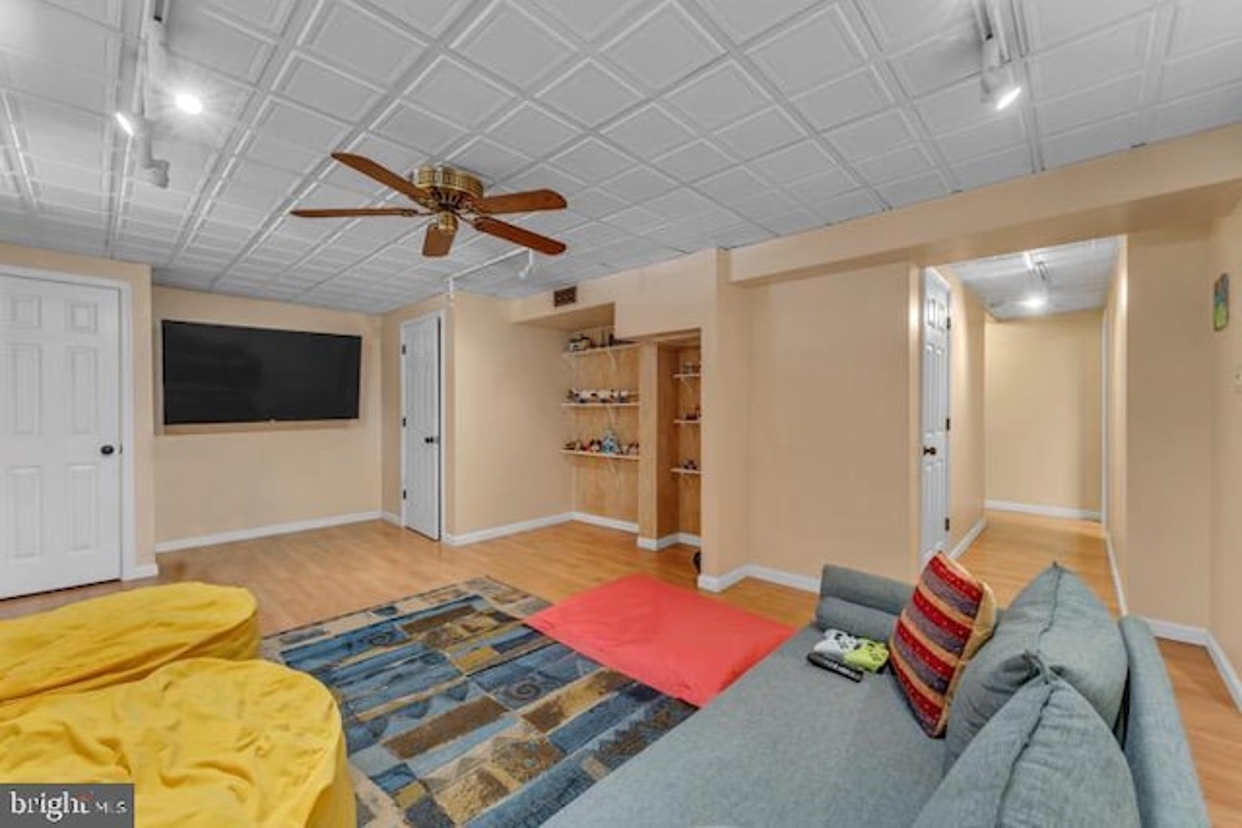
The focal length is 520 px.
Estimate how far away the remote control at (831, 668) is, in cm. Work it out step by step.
Opposite edges: (807, 654), (862, 678)
Physical size across the view ≈ 20.9 cm
Size in pixels = √((862 - 807)² + (678 - 654)²) = 60 px
Depth = focal length × physical size / size in pixels = 520 × 20.9 / 60 = 181.1 cm
